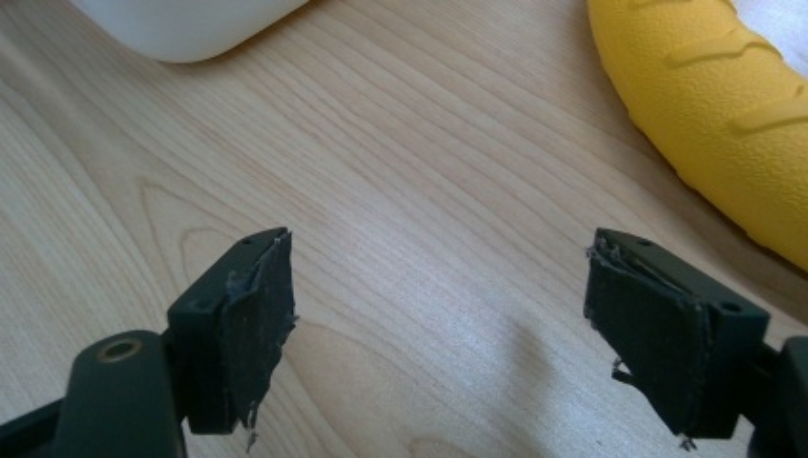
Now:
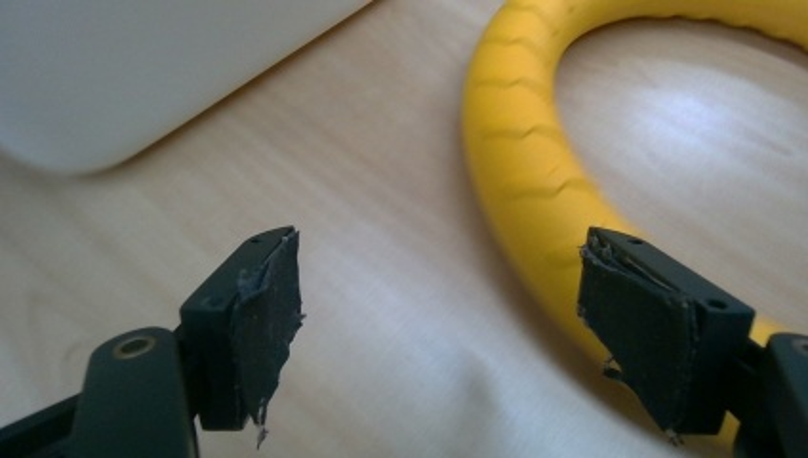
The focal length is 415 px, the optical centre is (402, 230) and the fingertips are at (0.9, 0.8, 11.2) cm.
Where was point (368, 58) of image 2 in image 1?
out of view
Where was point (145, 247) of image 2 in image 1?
[253, 136]
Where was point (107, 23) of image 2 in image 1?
out of view
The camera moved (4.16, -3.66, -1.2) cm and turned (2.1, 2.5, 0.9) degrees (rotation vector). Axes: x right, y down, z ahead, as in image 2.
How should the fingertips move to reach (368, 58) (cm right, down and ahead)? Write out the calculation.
In image 1: out of view, so can't triangulate
Depth by eye ≈ 23.2 cm
Right of the camera = (x - centre x) * depth / focal length = (368 - 402) * 23.2 / 415 = -1.9 cm
Down from the camera = (y - centre y) * depth / focal length = (58 - 230) * 23.2 / 415 = -9.6 cm
From the fingertips = (right, down, depth) - fingertips = (-1.9, -9.6, 23.2) - (0.9, 0.8, 11.2) = (-2.8, -10.4, 12.0) cm
Between the fingers? no
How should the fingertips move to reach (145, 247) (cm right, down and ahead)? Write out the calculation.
In image 1: (253, 136)
Lens distortion: small
Without the rotation = (253, 136) rotated by (-2.1, -2.5, -0.9) degrees = (232, 153)
Parallax in y = 153 - 247 = -94 px
Pixels from centre = 153 - 230 = -77 px
Depth = (focal length * move down - pixels from centre * move ahead) / parallax = (415 * (-3.66) - (-77) * (-1.2)) / (-94) = (-1518.9 - 92.4) / (-94) = -1611.3 / (-94) = 17.1 cm
Right of the camera = (x - centre x) * depth / focal length = (145 - 402) * 17.1 / 415 = -10.6 cm
Down from the camera = (y - centre y) * depth / focal length = (247 - 230) * 17.1 / 415 = 0.7 cm
From the fingertips = (right, down, depth) - fingertips = (-10.6, 0.7, 17.1) - (0.9, 0.8, 11.2) = (-11.5, -0.1, 5.9) cm
Between the fingers? no
